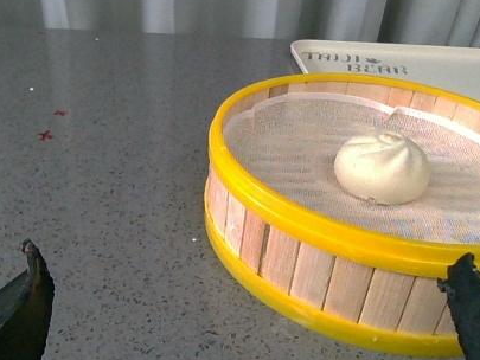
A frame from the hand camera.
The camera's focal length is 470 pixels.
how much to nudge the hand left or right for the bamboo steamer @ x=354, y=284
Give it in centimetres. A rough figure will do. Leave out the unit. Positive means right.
+6
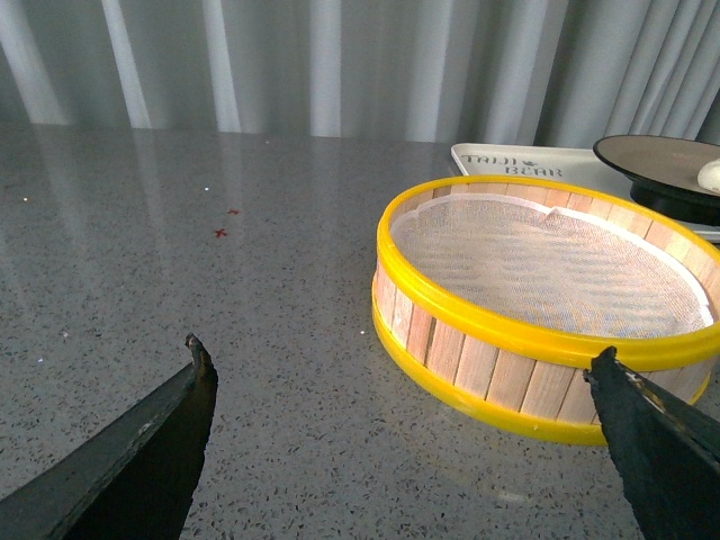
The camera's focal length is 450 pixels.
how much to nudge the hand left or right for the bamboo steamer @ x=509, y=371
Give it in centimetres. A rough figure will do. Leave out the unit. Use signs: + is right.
+7
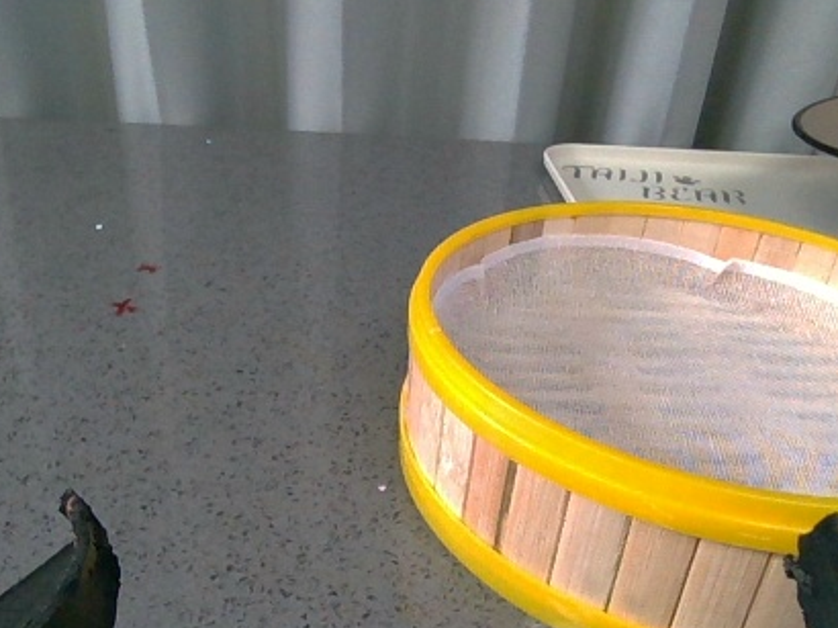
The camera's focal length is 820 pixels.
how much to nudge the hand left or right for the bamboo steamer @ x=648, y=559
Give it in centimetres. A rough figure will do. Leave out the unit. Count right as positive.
+7
